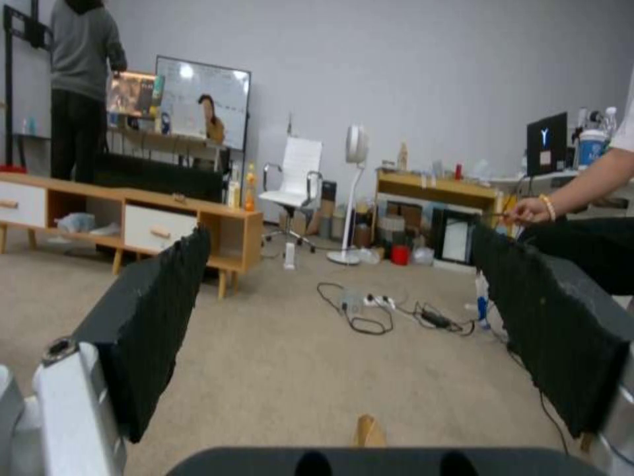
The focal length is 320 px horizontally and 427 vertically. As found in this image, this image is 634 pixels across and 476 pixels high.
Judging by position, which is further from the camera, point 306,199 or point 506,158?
point 506,158

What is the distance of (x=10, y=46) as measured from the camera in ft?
10.96

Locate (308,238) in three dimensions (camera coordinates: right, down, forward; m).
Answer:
(-0.138, 0.007, 4.106)

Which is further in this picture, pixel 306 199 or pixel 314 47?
pixel 314 47

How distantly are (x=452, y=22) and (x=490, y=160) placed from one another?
1544 mm

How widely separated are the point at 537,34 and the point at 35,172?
6.39 m

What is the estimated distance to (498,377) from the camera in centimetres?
147.3

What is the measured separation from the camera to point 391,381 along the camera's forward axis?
1.32 metres

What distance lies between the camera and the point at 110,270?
1952mm

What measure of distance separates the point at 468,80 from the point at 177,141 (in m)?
3.86

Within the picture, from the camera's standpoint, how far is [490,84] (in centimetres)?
449.8

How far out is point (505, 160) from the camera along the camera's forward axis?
179.30 inches

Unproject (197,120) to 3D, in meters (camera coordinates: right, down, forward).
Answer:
(-1.158, -0.833, 3.051)

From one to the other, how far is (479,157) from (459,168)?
1116 mm

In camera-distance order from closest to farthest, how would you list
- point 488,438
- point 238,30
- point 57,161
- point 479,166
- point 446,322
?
point 488,438, point 446,322, point 57,161, point 479,166, point 238,30

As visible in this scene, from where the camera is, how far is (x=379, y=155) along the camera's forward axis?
4.72 meters

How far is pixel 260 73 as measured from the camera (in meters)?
4.80

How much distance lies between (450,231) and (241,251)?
2646mm

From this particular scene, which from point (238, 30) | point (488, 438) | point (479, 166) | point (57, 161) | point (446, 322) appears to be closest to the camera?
point (488, 438)

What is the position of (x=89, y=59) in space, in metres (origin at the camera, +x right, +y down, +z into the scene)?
(-1.791, -1.038, 2.492)

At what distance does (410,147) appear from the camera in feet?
15.31

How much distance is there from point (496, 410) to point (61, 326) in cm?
174.9

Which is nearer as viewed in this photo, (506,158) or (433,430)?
(433,430)
